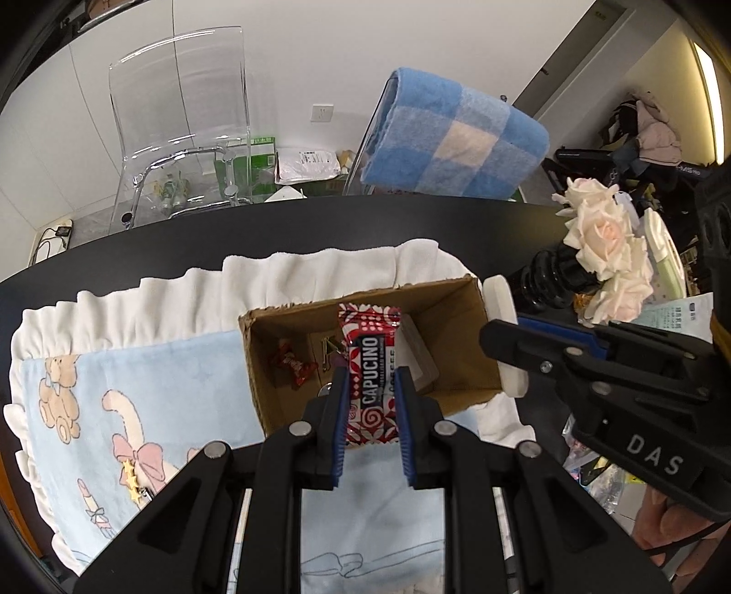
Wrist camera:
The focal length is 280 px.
(1) How far away does the cardboard box near (461, 347) sit from the point where this was shot?
Solution: roughly 0.245 m
(2) Range to the spot at (360, 278)?
Solution: roughly 0.321 m
(3) Compute the depth of the spot at (366, 505) in camera coordinates.
Solution: roughly 0.246 m
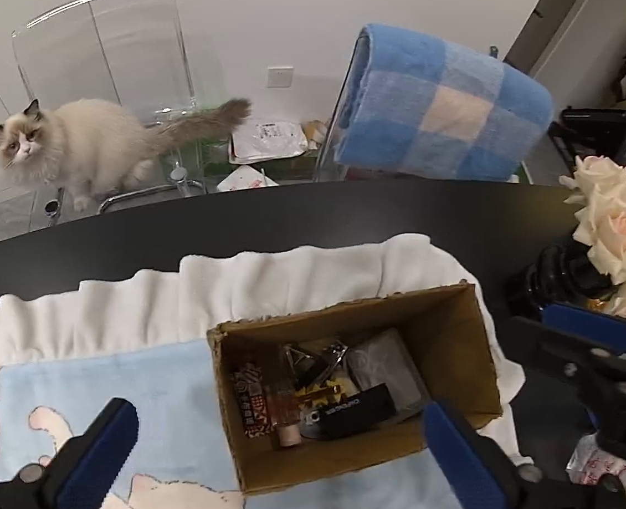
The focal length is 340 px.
(4) How far away does the blue checked towel near (445, 111) sit from the point where this was shot?
Solution: roughly 0.510 m
(5) Range to the small black case near (357, 411)?
Solution: roughly 0.259 m
(6) Compute the depth of the open cardboard box near (461, 356) in camera coordinates.
Solution: roughly 0.235 m
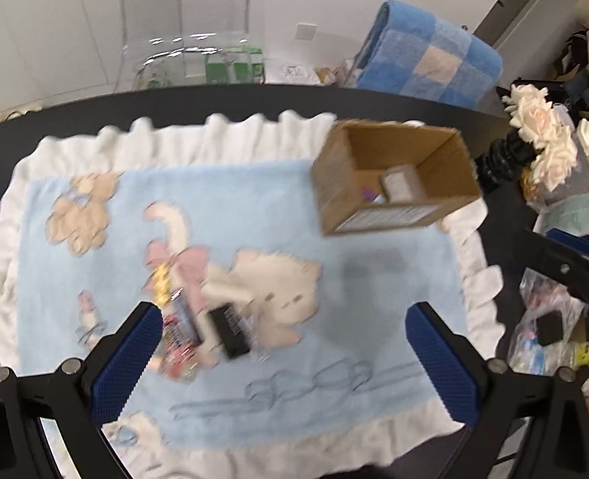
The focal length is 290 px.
(7) How far away does the small black block near (230, 331) sit from the point where this was shot?
Solution: roughly 0.313 m
(8) Range to the cardboard box near (394, 183)?
Solution: roughly 0.398 m
(9) Compute the depth of the blue mat near (372, 380) in camera coordinates.
Solution: roughly 0.335 m
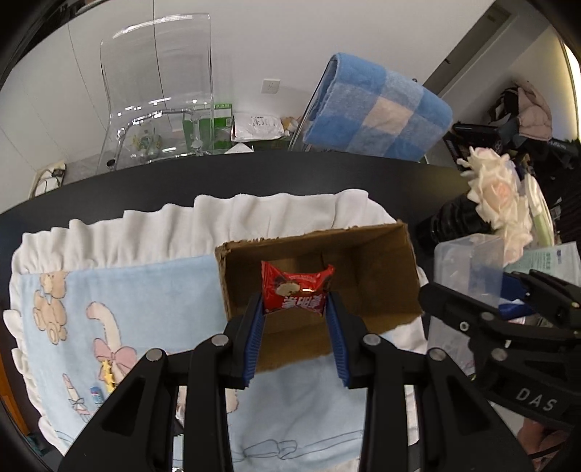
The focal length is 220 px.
(10) How far away does the spot at (246, 145) sit from the point where this was shot?
Solution: roughly 1.001 m
(11) Range to the red snack packet near (296, 290)?
Solution: roughly 0.102 m
(12) Compute the depth of the spot at (167, 243) in camera coordinates.
Solution: roughly 0.257 m
